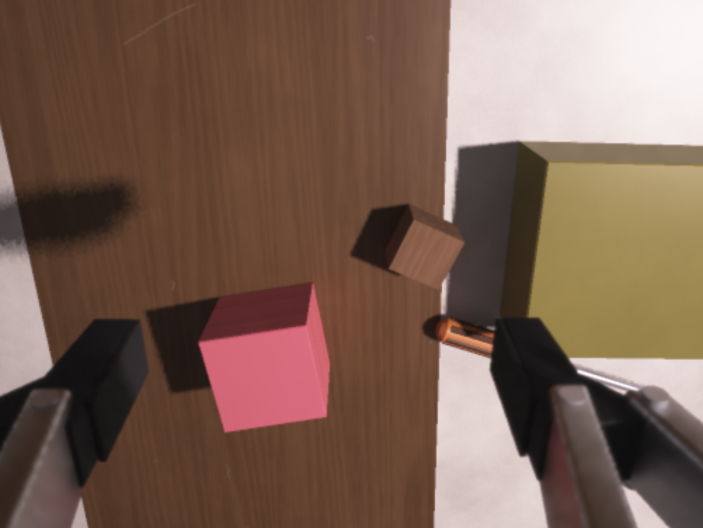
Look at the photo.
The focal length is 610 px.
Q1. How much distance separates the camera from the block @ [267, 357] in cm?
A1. 29.8 centimetres

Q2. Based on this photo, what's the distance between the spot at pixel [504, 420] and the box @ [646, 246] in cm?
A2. 14.7 centimetres

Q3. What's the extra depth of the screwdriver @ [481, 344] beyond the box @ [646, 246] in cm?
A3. 5.8 centimetres

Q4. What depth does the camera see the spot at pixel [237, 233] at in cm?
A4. 33.0 centimetres

